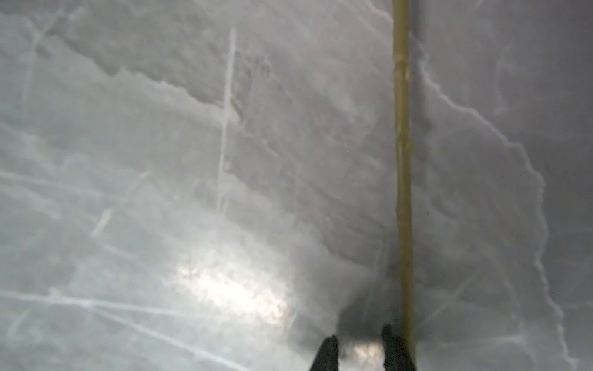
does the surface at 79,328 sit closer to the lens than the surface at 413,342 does Nope.
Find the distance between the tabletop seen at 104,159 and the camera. 105 millimetres.
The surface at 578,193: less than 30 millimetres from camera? Nope.
